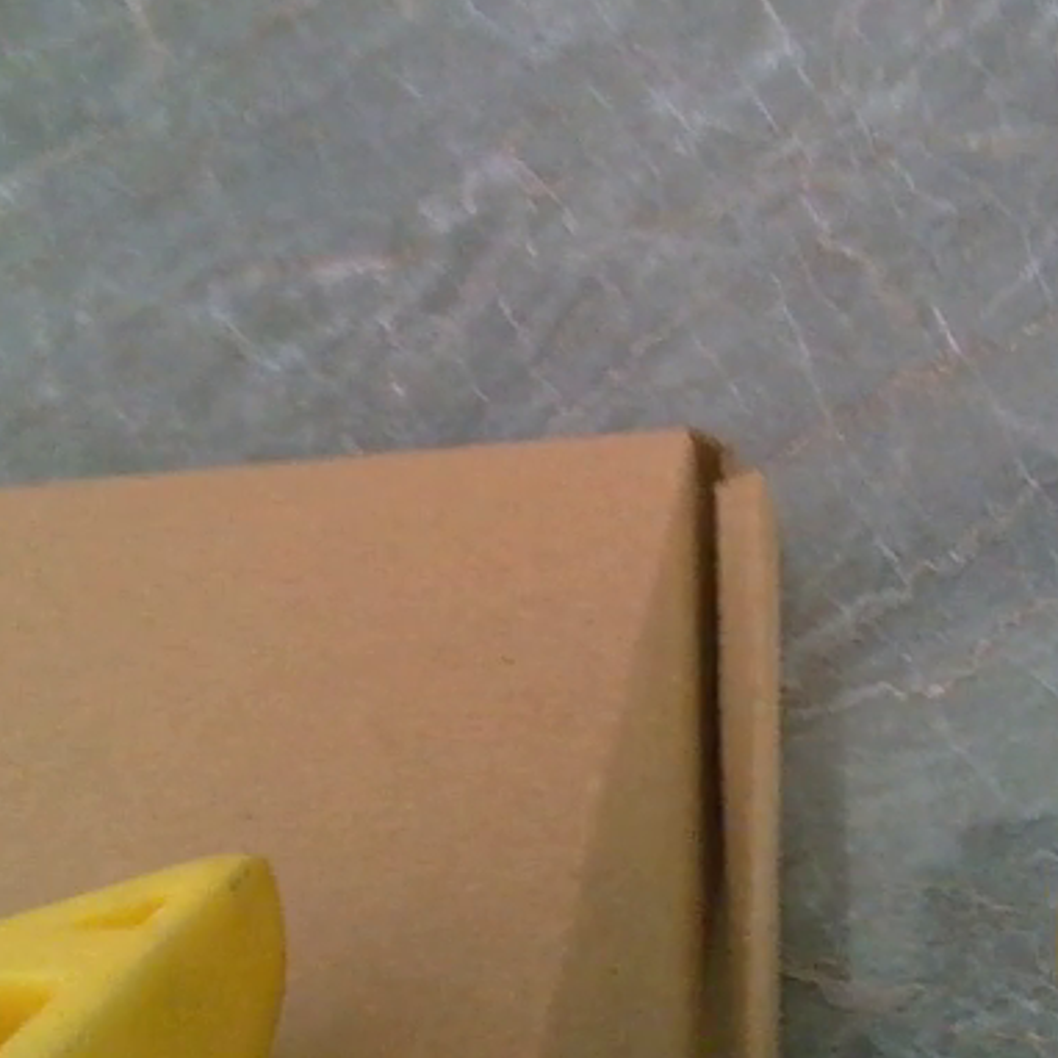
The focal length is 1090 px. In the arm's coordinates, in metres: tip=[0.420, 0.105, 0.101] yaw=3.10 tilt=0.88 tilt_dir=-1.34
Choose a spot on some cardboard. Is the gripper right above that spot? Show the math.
Cardboard: at (438, 679)
Going straight down, the gripper lands at: (832, 909)
Error right in the image ≈ -0.040 m
Error up in the image ≈ 0.027 m
Image right, in the arm's axes = (cos(yaw), sin(yaw)) = (cos(3.10), sin(3.10)) = (-0.999, 0.042)
Image up, in the arm's axes = (-sin(yaw), cos(yaw)) = (-0.042, -0.999)
Move = error right × image right + error up × image up = -0.040 × (-0.999, 0.042) + 0.027 × (-0.042, -0.999) = (0.039, -0.029) m
New position = tip + move = (0.420, 0.105) + (0.039, -0.029) = (0.459, 0.076) m
Length of the move = √(0.039² + (-0.029)²) = 0.049 m
Lined up (within 0.02 m)? 0.049 ≥ 0.02, so no
